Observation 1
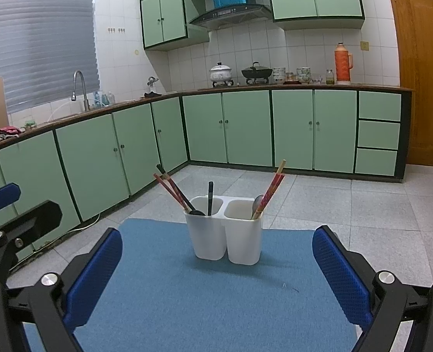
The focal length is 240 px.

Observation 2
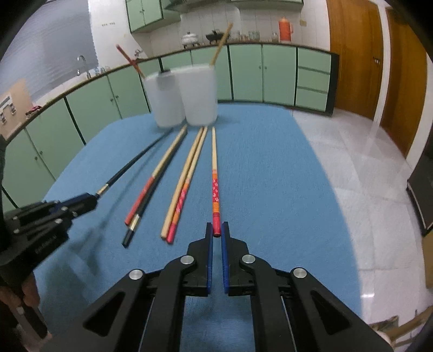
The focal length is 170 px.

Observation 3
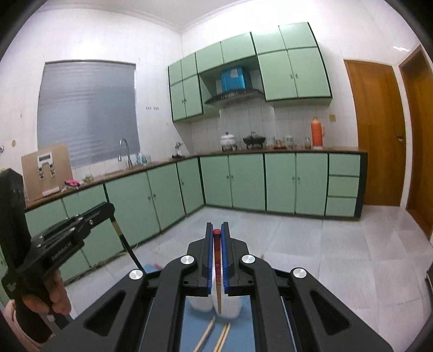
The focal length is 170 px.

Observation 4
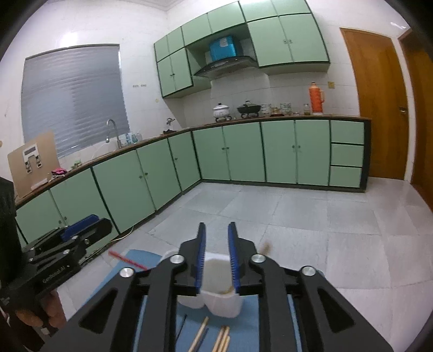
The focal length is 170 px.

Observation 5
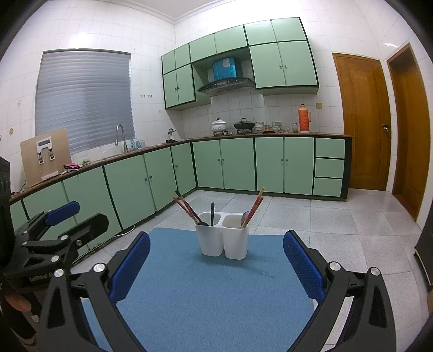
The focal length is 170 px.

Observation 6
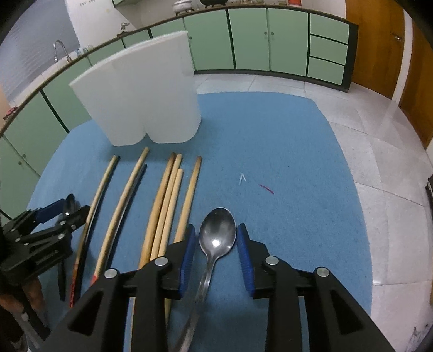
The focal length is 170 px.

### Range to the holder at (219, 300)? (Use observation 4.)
about 0.21 m

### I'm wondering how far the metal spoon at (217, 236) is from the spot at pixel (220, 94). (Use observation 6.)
about 0.23 m

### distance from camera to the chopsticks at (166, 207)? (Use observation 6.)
about 0.15 m

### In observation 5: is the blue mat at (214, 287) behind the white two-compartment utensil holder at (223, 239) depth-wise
no

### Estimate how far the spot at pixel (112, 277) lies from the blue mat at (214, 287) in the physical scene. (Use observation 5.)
about 0.37 m

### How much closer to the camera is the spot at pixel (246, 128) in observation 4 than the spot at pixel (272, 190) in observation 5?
0.30 m

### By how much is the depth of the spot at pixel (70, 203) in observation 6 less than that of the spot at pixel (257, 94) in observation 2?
1.52 m

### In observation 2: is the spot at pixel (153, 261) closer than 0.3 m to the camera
yes

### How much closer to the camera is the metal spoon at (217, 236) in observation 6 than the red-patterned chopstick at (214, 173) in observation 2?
0.09 m

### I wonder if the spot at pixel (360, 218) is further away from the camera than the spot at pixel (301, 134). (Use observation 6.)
no

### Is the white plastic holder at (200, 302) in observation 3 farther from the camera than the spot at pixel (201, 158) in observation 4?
no

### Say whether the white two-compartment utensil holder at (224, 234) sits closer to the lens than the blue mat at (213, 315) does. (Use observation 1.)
no

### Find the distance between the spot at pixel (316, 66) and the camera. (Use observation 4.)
about 1.19 m

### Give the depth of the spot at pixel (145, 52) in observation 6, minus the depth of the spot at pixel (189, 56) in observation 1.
-2.58 m

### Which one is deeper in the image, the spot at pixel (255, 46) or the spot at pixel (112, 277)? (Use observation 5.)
the spot at pixel (255, 46)

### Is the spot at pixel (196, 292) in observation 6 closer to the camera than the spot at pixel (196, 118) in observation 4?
yes

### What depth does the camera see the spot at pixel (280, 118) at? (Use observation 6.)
about 0.21 m

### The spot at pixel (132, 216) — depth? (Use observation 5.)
about 1.58 m

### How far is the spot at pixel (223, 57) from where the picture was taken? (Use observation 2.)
about 1.46 m

